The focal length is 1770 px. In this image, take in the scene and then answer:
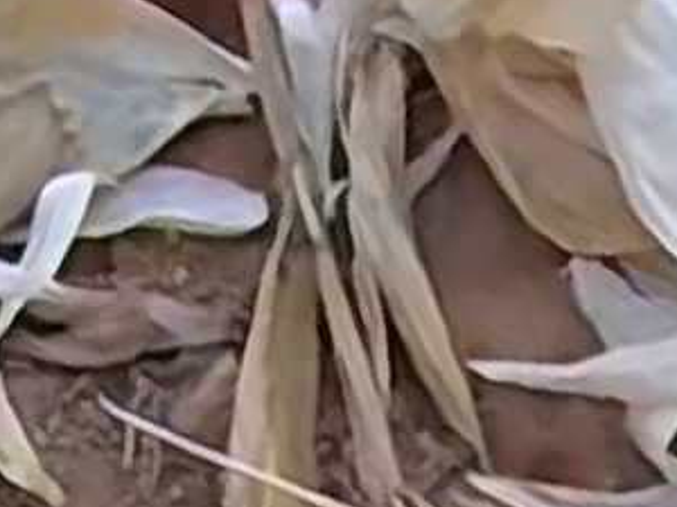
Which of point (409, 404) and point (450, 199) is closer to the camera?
point (409, 404)

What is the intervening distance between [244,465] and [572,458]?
0.143m

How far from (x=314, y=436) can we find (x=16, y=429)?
13.2 centimetres

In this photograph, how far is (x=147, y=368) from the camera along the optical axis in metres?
0.815

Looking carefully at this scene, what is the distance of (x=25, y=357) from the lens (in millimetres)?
812

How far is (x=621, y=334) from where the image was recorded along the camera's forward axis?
2.698ft

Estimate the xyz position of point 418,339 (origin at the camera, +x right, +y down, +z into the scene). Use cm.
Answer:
(3.6, 3.9, 81.2)

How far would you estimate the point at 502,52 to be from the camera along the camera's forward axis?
850 millimetres

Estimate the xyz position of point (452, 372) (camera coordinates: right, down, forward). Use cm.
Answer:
(5.0, 5.3, 80.9)

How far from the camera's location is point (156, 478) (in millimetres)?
773

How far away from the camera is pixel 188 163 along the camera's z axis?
0.889 metres

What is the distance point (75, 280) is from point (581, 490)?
0.252 meters

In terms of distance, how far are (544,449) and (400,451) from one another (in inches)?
2.44

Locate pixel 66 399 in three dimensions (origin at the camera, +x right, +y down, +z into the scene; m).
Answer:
(-0.123, 0.067, 0.802)

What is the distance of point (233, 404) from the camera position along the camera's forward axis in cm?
78.1

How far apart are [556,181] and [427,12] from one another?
120 mm

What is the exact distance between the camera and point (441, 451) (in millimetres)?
795

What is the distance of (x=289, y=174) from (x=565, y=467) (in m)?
0.186

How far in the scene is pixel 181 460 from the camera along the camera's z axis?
782mm
